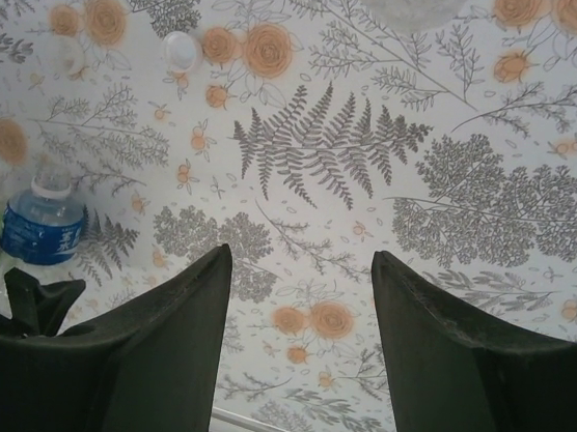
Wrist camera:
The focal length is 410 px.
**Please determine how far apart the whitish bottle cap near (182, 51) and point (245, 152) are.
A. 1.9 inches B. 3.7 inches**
B

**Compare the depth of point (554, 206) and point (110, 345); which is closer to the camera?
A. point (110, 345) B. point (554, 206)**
A

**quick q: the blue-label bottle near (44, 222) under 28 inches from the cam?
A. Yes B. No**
A

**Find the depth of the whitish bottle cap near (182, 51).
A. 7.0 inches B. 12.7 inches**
B

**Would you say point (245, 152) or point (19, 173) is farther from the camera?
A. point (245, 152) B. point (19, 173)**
B

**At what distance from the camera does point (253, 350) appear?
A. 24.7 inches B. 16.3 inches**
B

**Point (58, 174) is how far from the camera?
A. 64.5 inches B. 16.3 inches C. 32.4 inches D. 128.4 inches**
B

